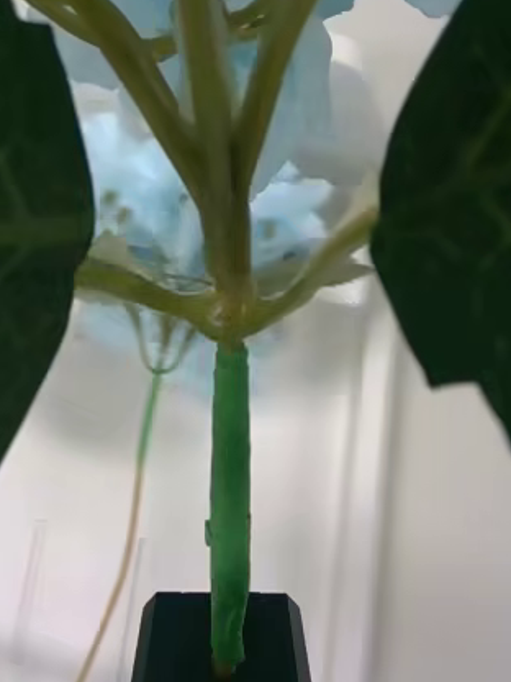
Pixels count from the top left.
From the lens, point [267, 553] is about 13.7 in away.
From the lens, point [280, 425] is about 14.1 in away.
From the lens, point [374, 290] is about 13.5 in away.
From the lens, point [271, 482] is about 13.9 in away.
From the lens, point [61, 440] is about 14.6 in away.
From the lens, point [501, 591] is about 13.2 in away.
